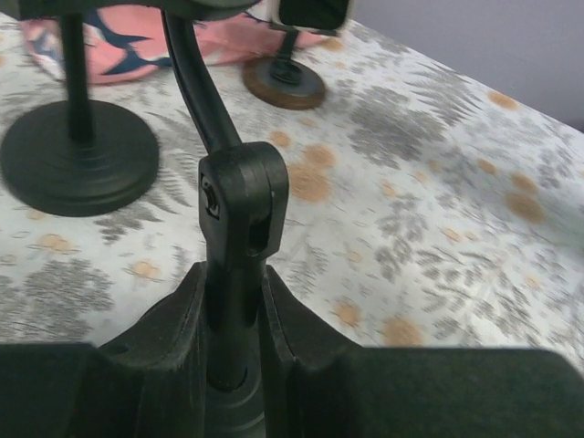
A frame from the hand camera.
Tell me whether the jaws would still fall short of the phone stand at pixel (282, 82) once pushed 65 centimeters along their axis. Answer yes or no.
Answer: no
Checking alignment with the phone stand at pixel (282, 82): does the arm go left or right?
Answer: right
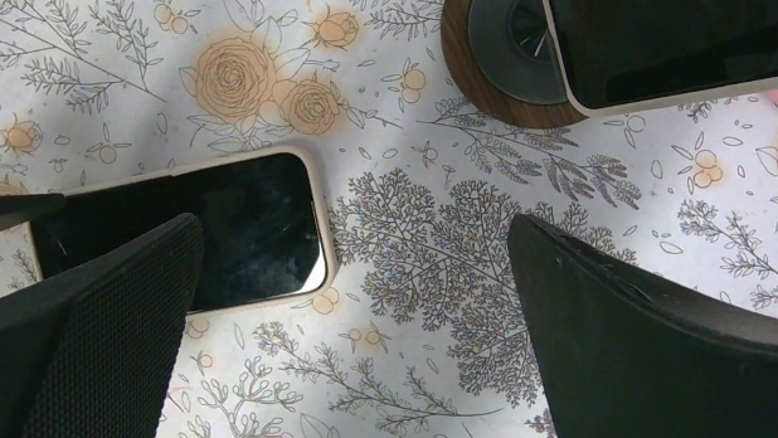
Tell me whether the jaws would still fall short of the phone stand at pixel (504, 68) once pushed 20 centimeters along their axis. Answer yes or no.
Answer: no
Checking alignment with the round brown-edged disc: does the arm go left or right?
Answer: right
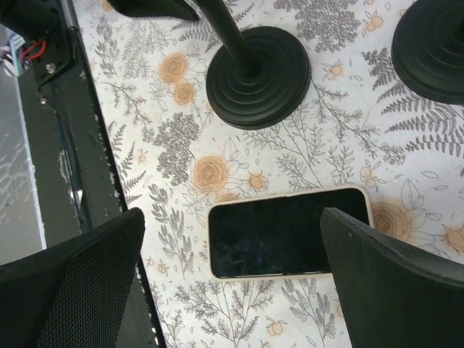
Tell me whether the jaws would still fall short of the thin pole at pixel (220, 25) once pushed 9 centimeters along their axis. Answer yes or no.
Answer: yes
Checking alignment with the thin pole at pixel (220, 25): does the arm go left or right?
Answer: left
